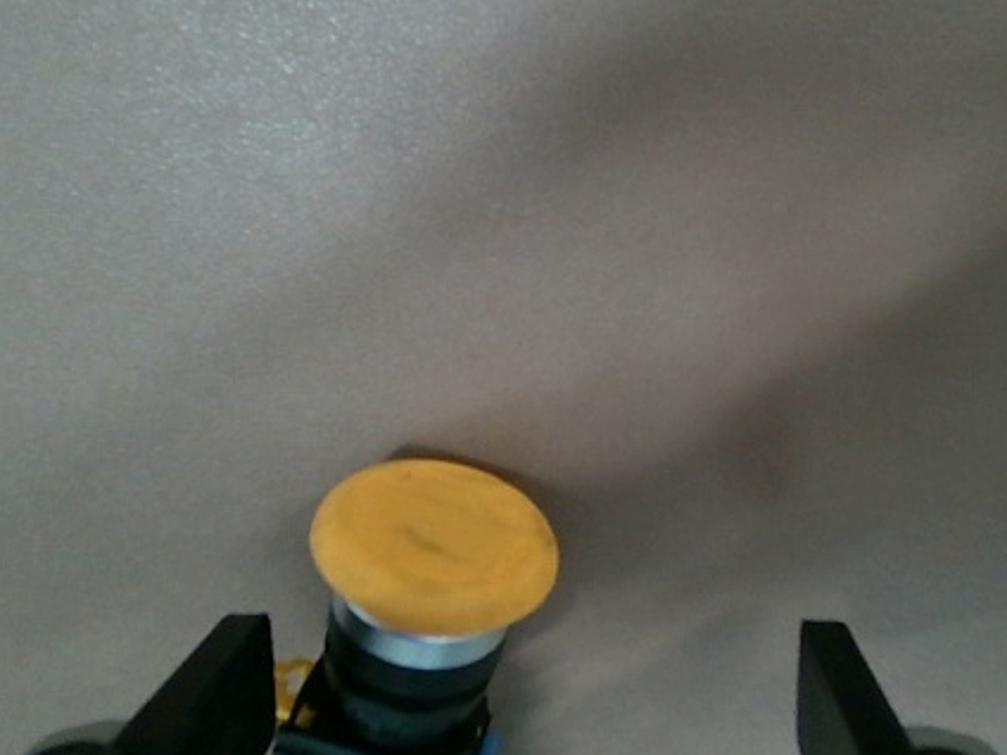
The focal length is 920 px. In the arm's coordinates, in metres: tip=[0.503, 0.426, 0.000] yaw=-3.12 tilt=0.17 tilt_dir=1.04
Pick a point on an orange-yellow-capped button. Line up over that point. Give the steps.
Orange-yellow-capped button: at (423, 620)
Going straight down, the gripper lands at: (548, 636)
Offset right in the image: about -0.013 m
Offset up in the image: about 0.023 m
Image right, in the arm's axes = (cos(yaw), sin(yaw)) = (cos(-3.12), sin(-3.12)) = (-1.000, -0.022)
Image up, in the arm's axes = (-sin(yaw), cos(yaw)) = (0.022, -1.000)
Move = offset right * image right + offset up * image up = -0.013 * (-1.000, -0.022) + 0.023 * (0.022, -1.000) = (0.014, -0.023) m
New position = tip + move = (0.503, 0.426) + (0.014, -0.023) = (0.517, 0.403) m
Distance to move = sqrt(0.014^2 + (-0.023)^2) = 0.027 m
Lined up to begin with (within 0.02 m)? 0.027 >= 0.02, so no
